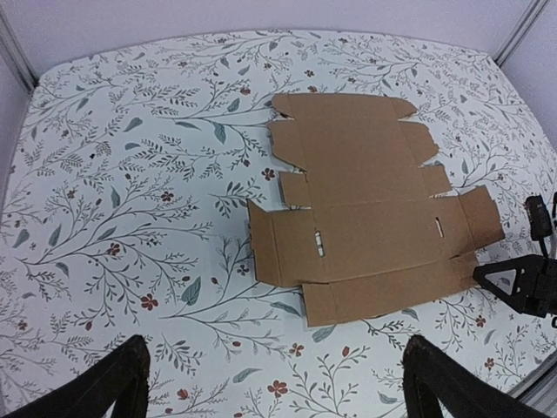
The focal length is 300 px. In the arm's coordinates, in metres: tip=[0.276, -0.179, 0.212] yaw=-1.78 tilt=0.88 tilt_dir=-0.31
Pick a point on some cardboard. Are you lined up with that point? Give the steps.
Cardboard: pixel (399, 244)
Spot straight below the gripper: (251, 343)
Offset right in the image ≈ 0.180 m
Offset up in the image ≈ 0.113 m
Image right, in the arm's axes = (cos(yaw), sin(yaw)) = (cos(-1.78), sin(-1.78)) = (-0.208, -0.978)
Image up, in the arm's axes = (-sin(yaw), cos(yaw)) = (0.978, -0.208)
Move = offset right * image right + offset up * image up = 0.180 * (-0.208, -0.978) + 0.113 * (0.978, -0.208) = (0.073, -0.200) m
Target = tip + move = (0.276, -0.179) + (0.073, -0.200) = (0.349, -0.379) m
Distance to move = sqrt(0.073^2 + (-0.200)^2) = 0.213 m
Lined up (within 0.02 m)? 0.213 >= 0.02, so no
